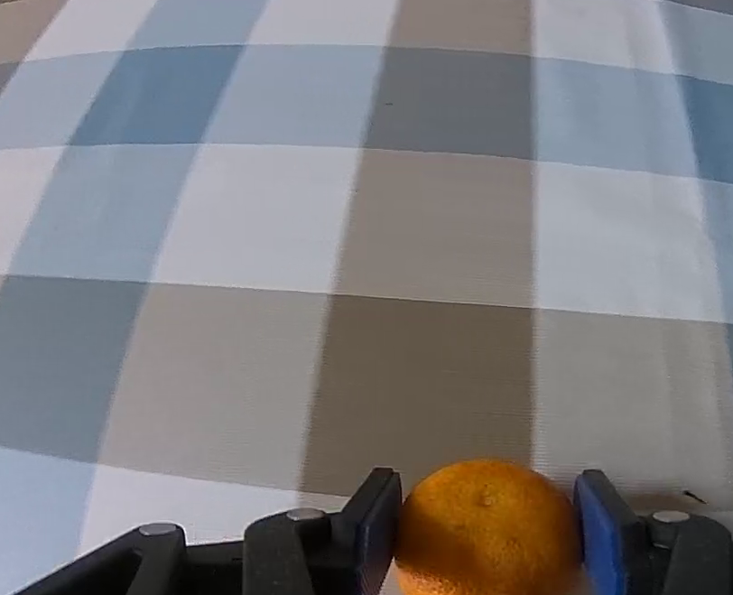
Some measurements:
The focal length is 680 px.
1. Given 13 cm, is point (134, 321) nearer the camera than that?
no
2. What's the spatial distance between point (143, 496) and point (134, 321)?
~5.9 cm
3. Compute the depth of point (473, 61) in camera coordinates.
~27.4 cm
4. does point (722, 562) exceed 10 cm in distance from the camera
no
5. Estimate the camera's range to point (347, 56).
~28.0 cm
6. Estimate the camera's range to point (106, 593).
~8.5 cm
